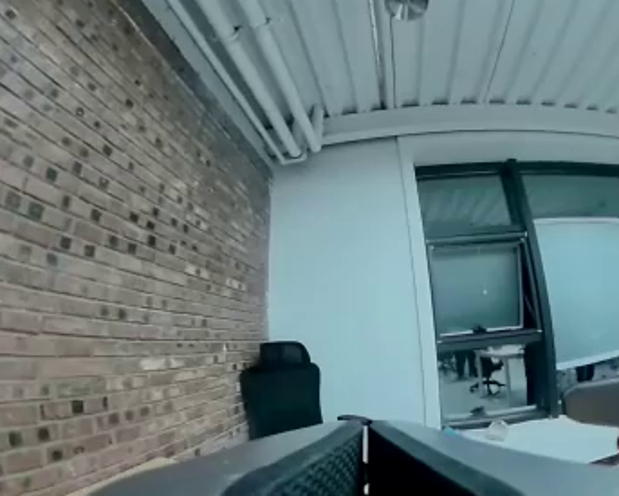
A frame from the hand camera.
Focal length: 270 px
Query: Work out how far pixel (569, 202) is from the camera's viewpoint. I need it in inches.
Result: I'd estimate 72.9 inches.
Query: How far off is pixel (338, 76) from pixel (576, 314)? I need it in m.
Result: The distance is about 2.681 meters.
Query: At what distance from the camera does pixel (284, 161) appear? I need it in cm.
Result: It's about 215.9 centimeters away.
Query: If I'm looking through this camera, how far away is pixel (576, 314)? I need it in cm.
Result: Its depth is about 152.9 centimeters.
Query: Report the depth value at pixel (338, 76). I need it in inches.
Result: Roughly 74.1 inches from the viewpoint.
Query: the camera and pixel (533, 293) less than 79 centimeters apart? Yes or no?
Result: No
